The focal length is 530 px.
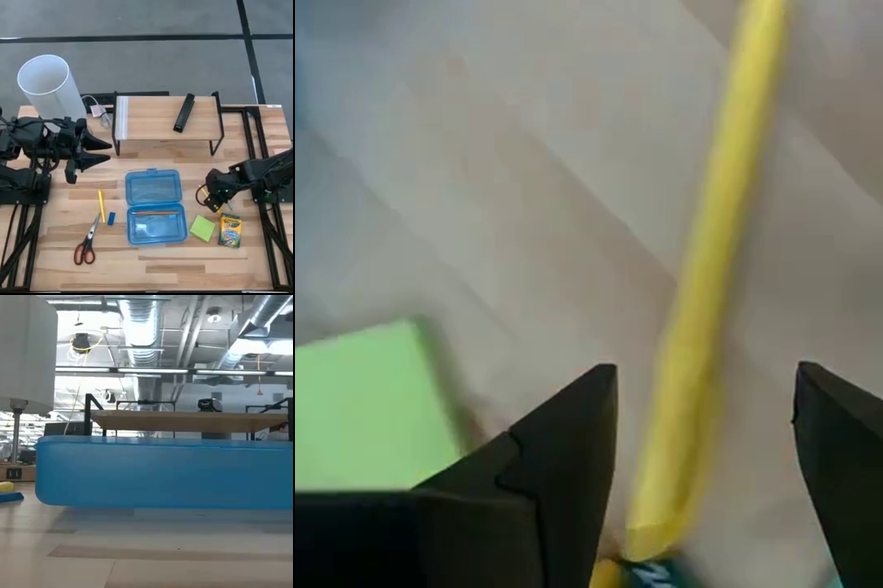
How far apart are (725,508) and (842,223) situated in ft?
0.248

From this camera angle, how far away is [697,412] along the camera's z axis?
0.126 metres

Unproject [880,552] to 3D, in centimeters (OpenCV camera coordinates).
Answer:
(4.0, 3.5, 6.7)

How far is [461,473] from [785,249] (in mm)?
80

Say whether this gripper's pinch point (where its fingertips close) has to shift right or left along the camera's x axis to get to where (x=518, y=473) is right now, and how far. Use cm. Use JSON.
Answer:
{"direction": "left", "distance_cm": 3.2}

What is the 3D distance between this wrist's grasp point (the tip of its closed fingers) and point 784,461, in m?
0.034

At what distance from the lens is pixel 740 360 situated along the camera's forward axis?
0.393 ft

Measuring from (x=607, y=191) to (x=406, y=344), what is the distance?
0.070m

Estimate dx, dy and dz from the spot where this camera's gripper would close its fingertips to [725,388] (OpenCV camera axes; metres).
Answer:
(0.008, 0.003, 0.016)

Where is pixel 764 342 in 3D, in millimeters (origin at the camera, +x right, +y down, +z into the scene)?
(40, 11, 117)

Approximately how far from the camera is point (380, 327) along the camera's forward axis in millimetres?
154

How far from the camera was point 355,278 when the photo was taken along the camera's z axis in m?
0.157

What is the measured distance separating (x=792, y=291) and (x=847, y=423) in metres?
0.041

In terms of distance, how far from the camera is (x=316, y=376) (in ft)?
0.512

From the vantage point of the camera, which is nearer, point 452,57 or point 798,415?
point 798,415

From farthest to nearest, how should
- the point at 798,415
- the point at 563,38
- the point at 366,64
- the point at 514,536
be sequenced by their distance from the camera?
the point at 366,64
the point at 563,38
the point at 798,415
the point at 514,536

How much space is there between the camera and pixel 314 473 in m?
0.160

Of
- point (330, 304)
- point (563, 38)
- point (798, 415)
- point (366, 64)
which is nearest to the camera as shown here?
point (798, 415)

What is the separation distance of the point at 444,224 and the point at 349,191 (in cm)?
3.0

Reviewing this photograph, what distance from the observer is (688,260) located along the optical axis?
4.70 inches

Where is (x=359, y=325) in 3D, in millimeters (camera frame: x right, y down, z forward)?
(-65, 9, 161)

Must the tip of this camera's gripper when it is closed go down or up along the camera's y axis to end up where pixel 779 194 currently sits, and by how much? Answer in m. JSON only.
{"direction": "up", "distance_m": 0.040}

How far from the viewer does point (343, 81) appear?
0.144 meters

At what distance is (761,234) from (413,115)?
91 mm

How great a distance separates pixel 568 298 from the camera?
0.133 metres

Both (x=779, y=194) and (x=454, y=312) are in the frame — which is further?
(x=454, y=312)

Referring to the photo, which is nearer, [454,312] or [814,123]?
[814,123]
